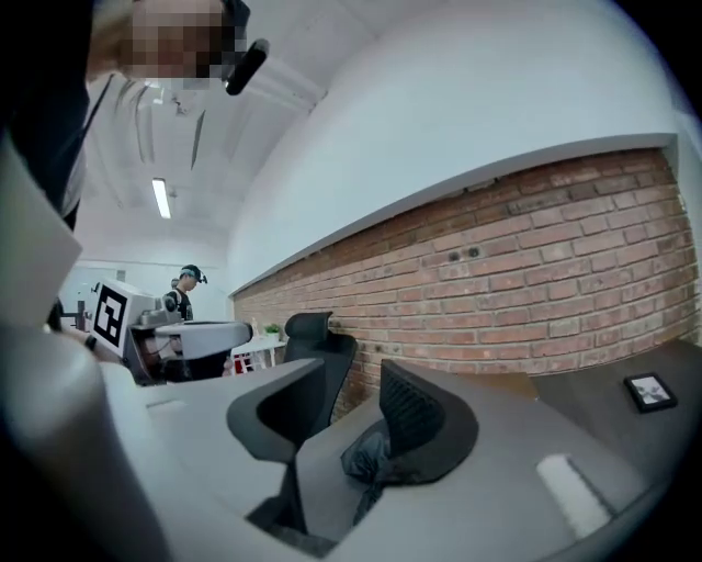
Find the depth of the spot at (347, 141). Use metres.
About 0.74 m.
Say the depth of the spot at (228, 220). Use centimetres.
325 cm, roughly.
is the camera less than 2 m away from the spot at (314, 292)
yes
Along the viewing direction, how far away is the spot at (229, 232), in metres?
Roughly 3.44 m.
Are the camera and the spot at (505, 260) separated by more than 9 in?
yes
